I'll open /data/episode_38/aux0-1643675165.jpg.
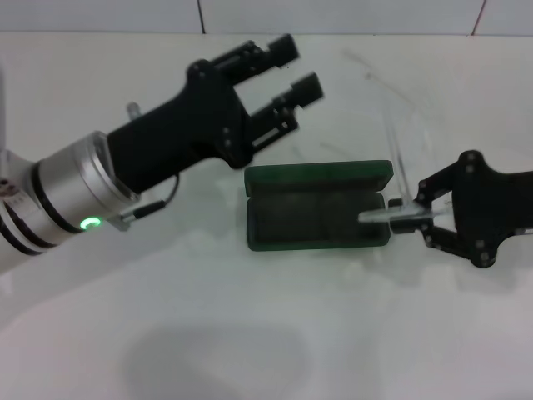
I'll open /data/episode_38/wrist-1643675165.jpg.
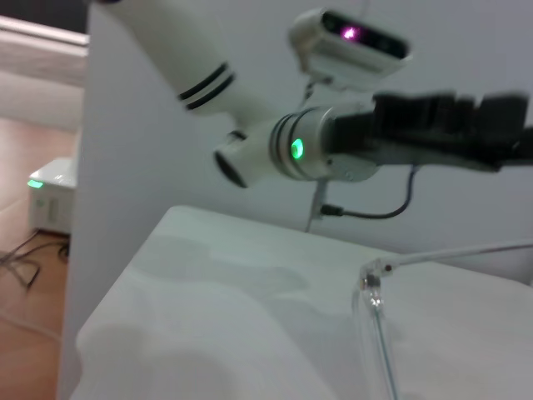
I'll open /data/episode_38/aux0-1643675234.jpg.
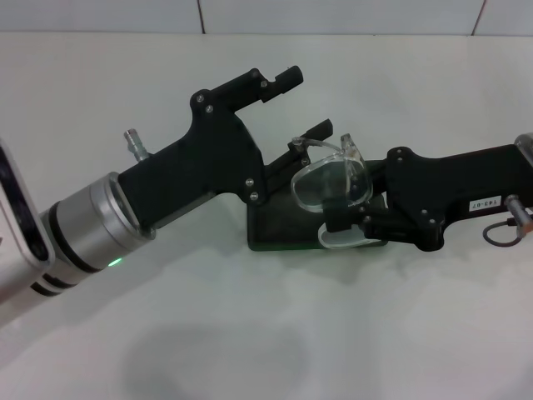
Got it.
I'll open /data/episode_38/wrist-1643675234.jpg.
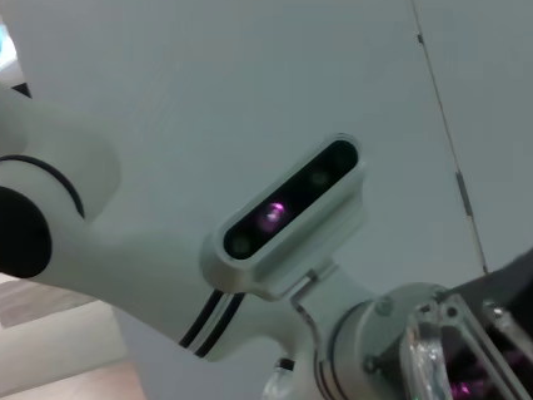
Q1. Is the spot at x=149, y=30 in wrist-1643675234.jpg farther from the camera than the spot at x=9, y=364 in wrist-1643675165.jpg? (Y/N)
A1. N

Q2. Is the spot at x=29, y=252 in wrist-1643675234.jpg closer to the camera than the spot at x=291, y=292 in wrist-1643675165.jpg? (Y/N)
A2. Y

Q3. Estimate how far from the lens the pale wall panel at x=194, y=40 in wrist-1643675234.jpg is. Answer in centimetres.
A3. ~70.8 centimeters

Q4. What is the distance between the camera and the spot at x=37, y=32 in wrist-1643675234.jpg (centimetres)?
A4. ~72.5 centimeters

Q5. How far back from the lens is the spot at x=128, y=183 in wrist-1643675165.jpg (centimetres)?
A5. ~79.1 centimeters

